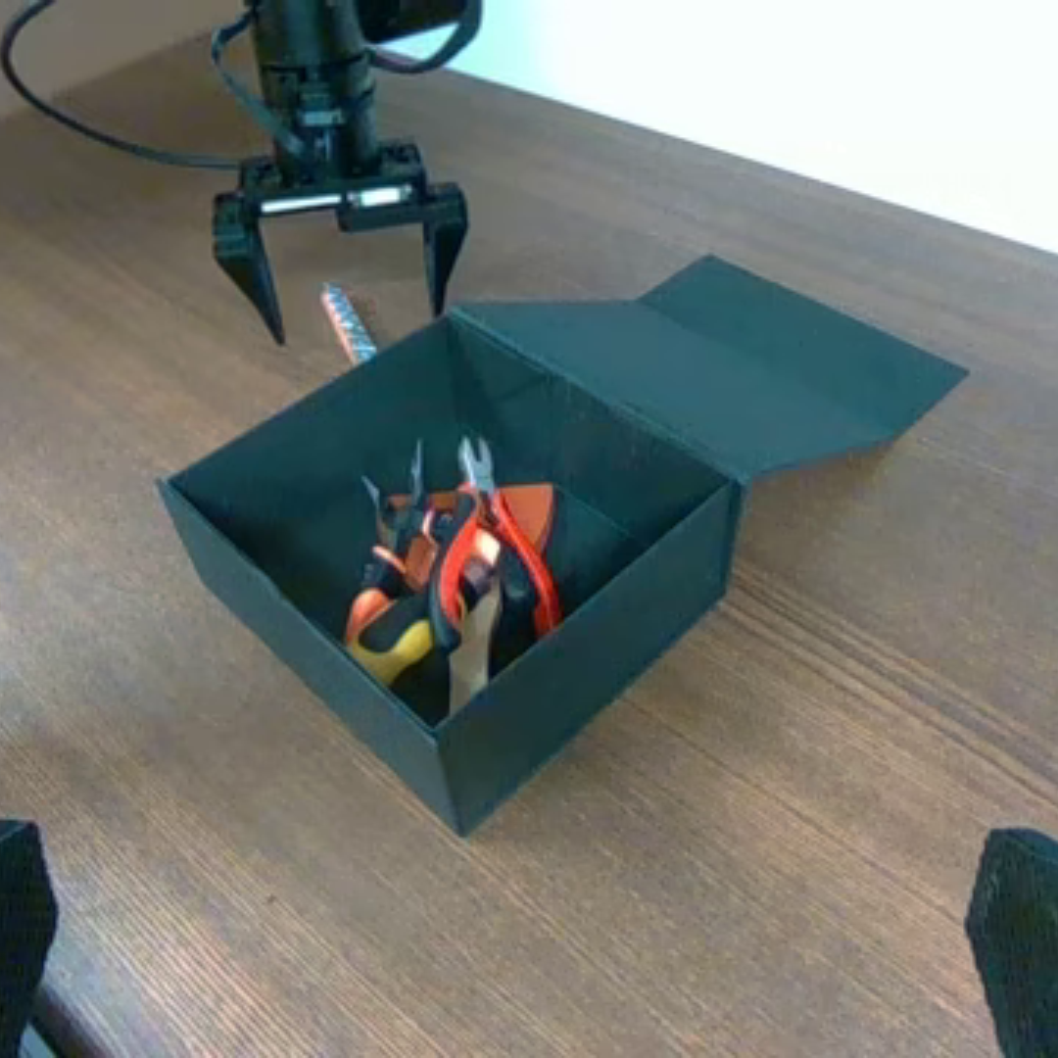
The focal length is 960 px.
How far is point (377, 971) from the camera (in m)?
0.368
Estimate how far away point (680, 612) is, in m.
0.450
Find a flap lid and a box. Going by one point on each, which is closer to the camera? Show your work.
Flap lid: at (774, 383), depth: about 57.3 cm
Box: at (650, 398), depth: about 47.7 cm
Comparison: 47.7 < 57.3
Closer to the camera: box
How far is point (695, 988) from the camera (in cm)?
35.7
